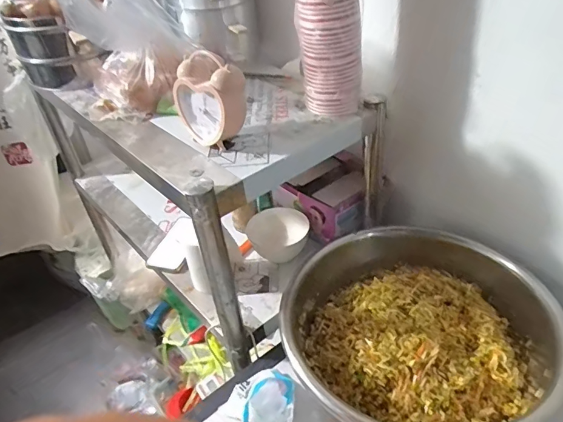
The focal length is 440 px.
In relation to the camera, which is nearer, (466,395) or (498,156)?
(466,395)

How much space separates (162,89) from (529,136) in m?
0.61

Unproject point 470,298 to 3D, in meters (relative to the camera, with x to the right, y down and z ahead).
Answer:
(0.307, 0.141, 0.713)

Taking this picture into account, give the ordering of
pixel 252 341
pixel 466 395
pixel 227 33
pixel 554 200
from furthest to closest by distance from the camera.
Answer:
pixel 227 33, pixel 252 341, pixel 554 200, pixel 466 395

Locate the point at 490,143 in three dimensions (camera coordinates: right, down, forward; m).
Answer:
(0.330, -0.107, 0.693)

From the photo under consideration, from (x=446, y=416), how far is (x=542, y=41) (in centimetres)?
52.4

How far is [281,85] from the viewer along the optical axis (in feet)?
2.72

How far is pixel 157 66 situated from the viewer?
780 mm

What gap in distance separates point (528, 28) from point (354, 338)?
50.3cm

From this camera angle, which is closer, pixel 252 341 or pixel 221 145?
pixel 221 145

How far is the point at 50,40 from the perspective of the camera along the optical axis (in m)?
0.98

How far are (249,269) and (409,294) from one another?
31.7 cm

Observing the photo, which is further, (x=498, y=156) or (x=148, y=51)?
(x=148, y=51)

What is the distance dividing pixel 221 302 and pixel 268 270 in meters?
0.22

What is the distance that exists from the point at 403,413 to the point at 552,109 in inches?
18.83

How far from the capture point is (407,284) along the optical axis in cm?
74.4

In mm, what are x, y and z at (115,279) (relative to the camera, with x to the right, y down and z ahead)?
(-445, 183, 1178)

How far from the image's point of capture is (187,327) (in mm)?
1192

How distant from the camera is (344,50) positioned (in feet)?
2.17

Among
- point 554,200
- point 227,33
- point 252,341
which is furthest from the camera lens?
point 227,33

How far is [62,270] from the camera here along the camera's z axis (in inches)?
76.56

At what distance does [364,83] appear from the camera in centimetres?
81.6

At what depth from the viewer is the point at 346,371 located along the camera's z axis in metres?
0.65
